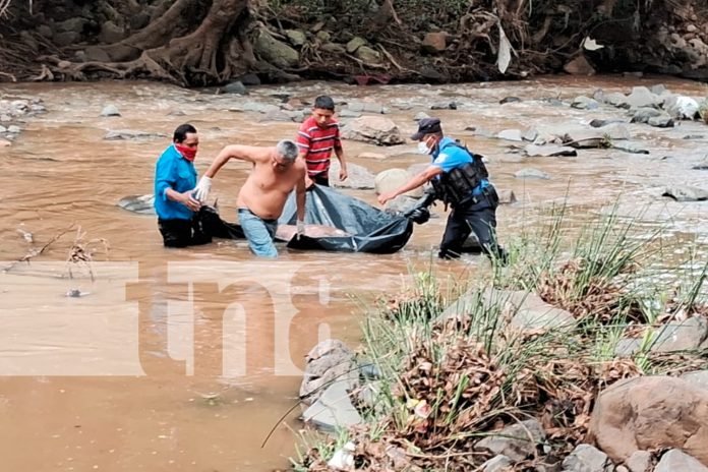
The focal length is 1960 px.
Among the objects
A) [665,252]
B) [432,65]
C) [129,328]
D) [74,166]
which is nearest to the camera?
[129,328]

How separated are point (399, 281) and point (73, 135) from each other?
1203 cm

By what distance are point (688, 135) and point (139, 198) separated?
11960mm

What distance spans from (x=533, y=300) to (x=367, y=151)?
14.9 meters

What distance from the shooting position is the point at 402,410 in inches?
305

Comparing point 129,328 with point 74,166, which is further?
point 74,166

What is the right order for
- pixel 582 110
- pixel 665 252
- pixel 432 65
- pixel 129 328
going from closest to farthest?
pixel 129 328, pixel 665 252, pixel 582 110, pixel 432 65

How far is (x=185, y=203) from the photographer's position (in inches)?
550

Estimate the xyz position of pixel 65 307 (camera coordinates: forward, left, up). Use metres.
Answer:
(11.31, 1.66, -0.41)

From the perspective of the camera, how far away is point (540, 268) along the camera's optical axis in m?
10.6

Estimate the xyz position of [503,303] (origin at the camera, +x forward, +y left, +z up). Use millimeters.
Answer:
(8961, -680, -309)

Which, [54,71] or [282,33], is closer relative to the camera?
[54,71]

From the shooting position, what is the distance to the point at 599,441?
7.56 metres

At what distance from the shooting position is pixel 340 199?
601 inches

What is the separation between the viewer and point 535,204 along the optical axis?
1830 centimetres

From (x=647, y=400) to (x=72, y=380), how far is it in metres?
3.00

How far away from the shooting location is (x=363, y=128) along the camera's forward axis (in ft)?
84.5

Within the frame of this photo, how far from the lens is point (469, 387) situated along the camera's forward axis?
7805 millimetres

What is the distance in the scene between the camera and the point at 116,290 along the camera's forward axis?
12297mm

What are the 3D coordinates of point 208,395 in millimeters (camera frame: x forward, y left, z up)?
(9117, 678, -739)

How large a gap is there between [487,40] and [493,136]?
1484cm

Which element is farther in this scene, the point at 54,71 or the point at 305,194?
the point at 54,71

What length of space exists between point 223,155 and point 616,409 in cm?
699
